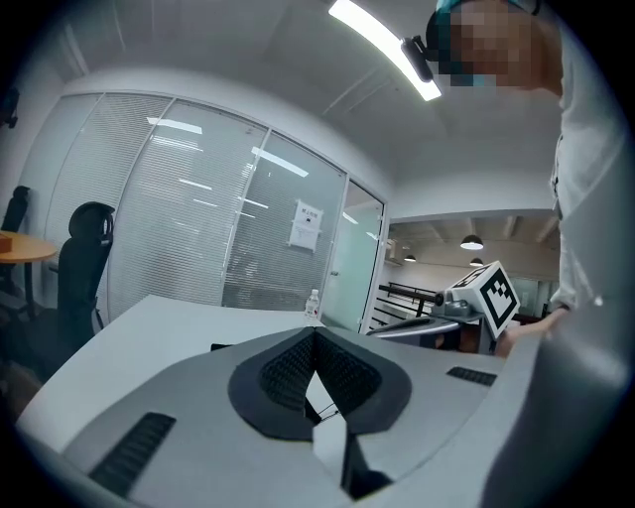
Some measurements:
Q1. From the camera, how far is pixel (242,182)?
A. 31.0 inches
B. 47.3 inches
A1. B

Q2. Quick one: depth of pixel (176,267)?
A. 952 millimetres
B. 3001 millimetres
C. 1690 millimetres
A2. A

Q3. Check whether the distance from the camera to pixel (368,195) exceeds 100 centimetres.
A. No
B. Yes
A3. B

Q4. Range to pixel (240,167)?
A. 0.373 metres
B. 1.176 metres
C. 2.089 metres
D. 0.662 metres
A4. B

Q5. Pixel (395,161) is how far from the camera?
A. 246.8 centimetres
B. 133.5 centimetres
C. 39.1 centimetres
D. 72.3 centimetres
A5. A

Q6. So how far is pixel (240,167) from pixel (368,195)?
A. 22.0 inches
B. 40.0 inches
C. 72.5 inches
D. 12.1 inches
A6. C

